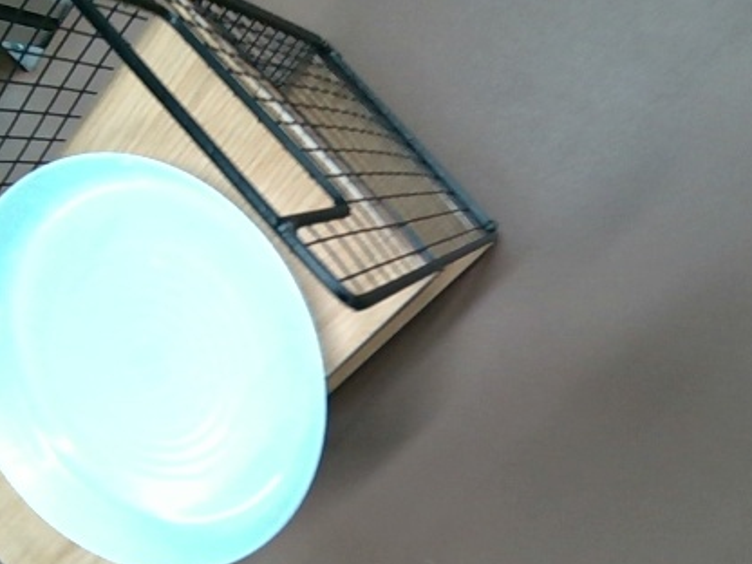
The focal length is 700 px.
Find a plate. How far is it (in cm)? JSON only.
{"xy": [140, 355], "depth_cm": 31.5}
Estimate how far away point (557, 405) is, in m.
0.431
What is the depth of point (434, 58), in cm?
40.4
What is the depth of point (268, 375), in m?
0.294
